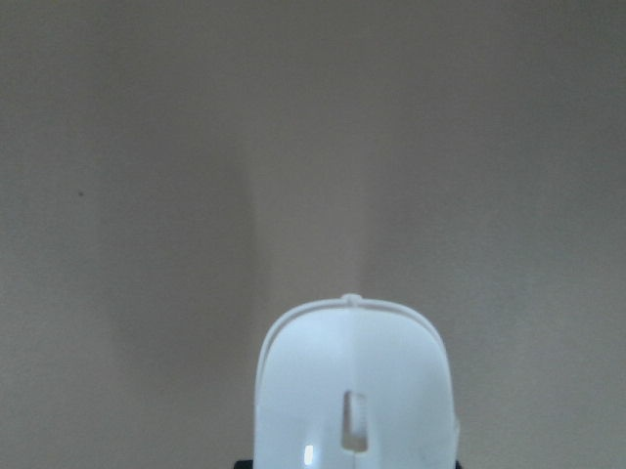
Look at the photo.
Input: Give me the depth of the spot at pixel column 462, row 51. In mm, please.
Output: Around 186 millimetres.
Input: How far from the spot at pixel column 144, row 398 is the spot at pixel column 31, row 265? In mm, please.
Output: Around 81 millimetres.
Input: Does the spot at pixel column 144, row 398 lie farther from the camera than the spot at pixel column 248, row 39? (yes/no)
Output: Yes.
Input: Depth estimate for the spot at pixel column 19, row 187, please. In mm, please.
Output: Around 187 millimetres.
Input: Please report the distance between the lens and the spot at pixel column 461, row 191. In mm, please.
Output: Around 203 millimetres.
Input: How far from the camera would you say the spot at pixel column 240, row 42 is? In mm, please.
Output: Around 178 millimetres.
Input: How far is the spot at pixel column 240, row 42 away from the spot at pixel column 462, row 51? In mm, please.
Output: Around 90 millimetres.
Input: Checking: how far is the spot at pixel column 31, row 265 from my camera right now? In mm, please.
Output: Around 197 millimetres.
